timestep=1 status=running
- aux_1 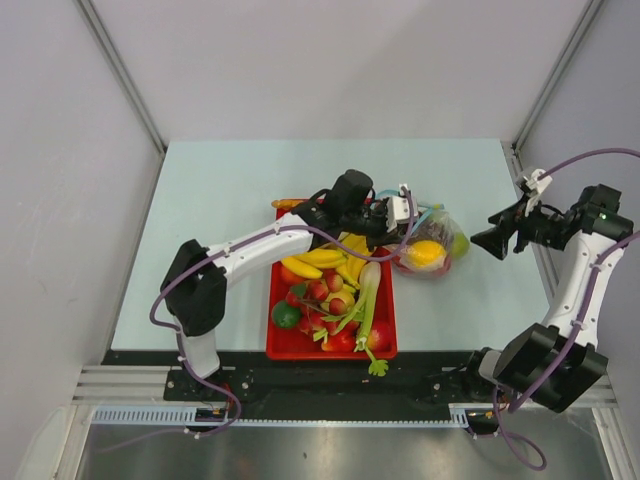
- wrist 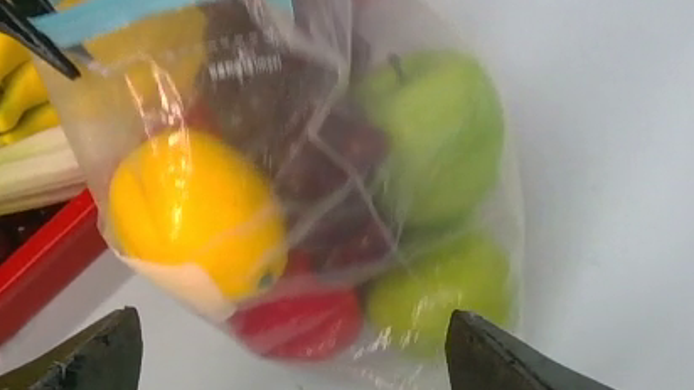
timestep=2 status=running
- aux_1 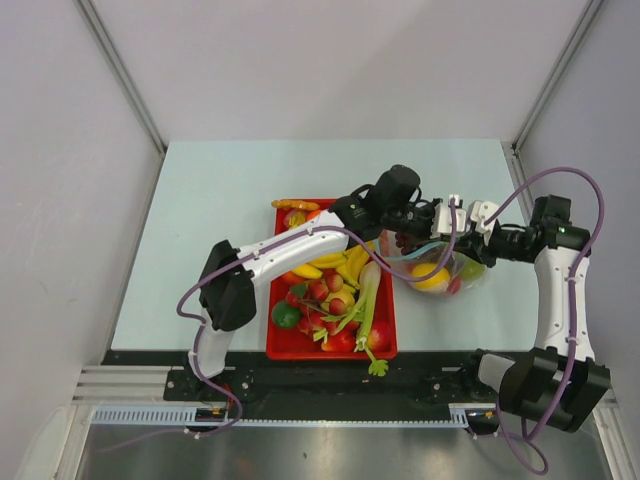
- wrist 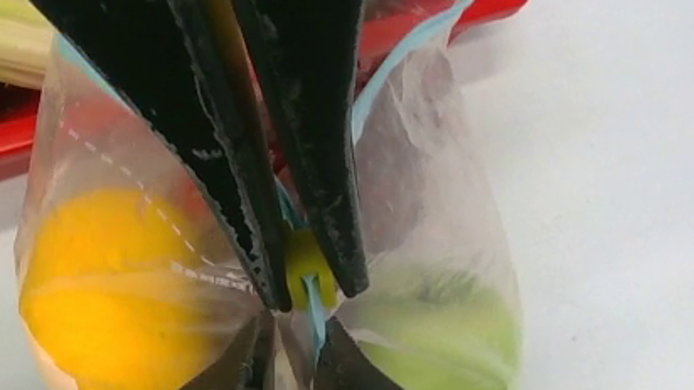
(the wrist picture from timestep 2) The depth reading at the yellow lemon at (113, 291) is 18.2 centimetres.
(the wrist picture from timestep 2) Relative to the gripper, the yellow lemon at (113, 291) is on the left.
